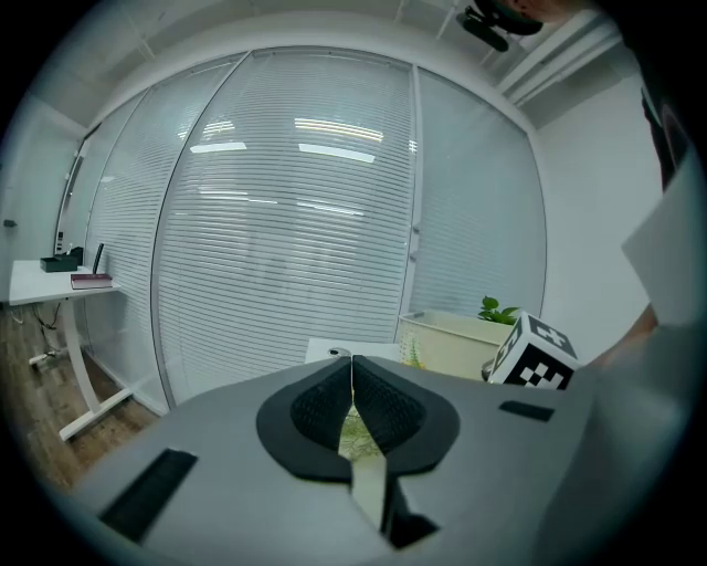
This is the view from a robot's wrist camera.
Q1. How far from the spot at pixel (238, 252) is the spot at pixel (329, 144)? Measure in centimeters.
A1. 53.2 cm

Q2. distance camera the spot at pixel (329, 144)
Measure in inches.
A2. 21.1 in

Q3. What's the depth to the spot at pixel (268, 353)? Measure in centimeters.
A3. 54.2 cm

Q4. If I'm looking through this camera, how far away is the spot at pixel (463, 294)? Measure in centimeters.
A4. 63.7 cm

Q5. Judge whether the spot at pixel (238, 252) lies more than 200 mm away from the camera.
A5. Yes

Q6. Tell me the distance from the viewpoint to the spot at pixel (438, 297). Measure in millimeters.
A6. 620 mm

